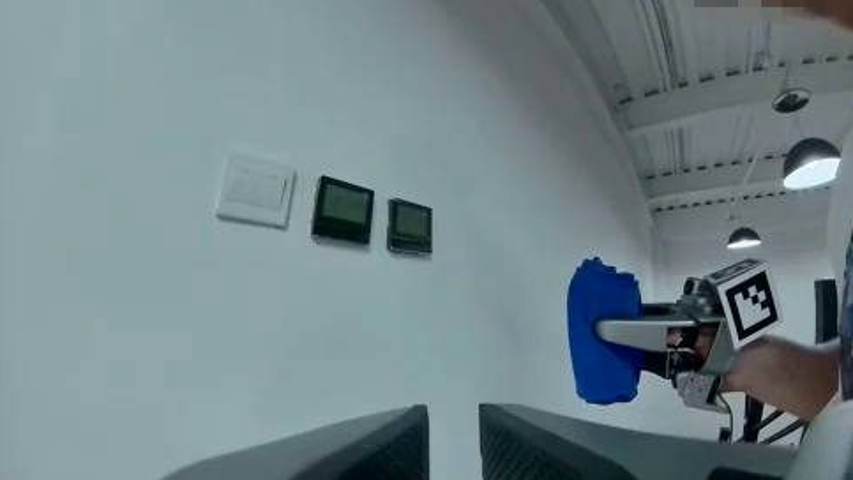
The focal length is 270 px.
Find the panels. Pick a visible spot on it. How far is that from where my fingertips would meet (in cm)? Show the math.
Where the fingertips would meet: at (467, 396), depth ~ 11.0 cm
Panels: at (345, 209), depth ~ 38.3 cm
Ahead = object depth - fingertip depth = 38.3 - 11.0 = 27.3 cm
Right of the fingertips ~ -16.6 cm
Down from the fingertips ~ -15.3 cm
Straight-line distance = sqrt(ahead**2 + right**2 + down**2) = sqrt(27.3**2 + (-16.6)**2 + (-15.3)**2) = 35.4 cm
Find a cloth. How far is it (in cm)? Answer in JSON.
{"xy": [596, 369], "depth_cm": 25.2}
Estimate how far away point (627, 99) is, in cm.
198.1
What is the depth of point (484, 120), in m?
0.67
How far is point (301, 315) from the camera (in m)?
0.34
